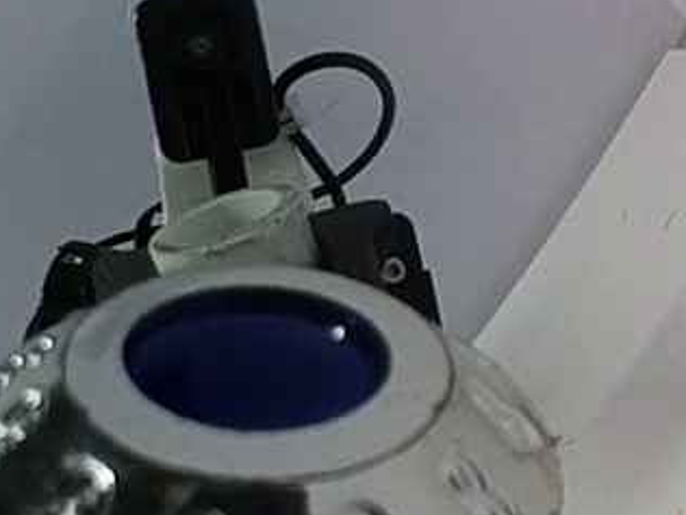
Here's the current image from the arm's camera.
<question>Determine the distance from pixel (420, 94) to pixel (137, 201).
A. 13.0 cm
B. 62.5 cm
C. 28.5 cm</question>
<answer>C</answer>
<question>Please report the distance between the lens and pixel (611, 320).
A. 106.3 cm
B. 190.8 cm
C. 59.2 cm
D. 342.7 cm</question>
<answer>C</answer>
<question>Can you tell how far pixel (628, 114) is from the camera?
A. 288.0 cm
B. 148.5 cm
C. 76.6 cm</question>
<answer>C</answer>
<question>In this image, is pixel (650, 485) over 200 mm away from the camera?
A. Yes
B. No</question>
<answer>A</answer>
